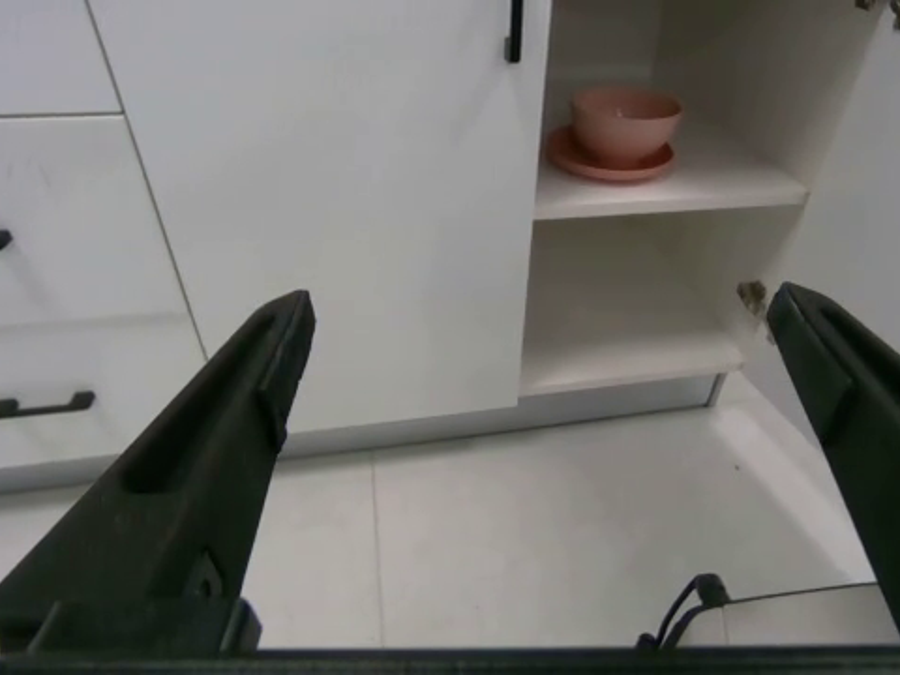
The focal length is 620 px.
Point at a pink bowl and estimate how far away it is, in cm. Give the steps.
Location: (606, 120)
Endpoints: (572, 127), (675, 127)
Size in the image = 675 - 572 = 103 px
True size ≈ 13.1 cm
Depth = focal length * true size / size in the image = 620 * 13.1 / 103 = 78.9 cm
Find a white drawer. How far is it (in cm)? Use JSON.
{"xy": [132, 362], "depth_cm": 71.8}
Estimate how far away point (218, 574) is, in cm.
8.5
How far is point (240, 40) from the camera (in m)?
0.542
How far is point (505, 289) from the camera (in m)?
0.764
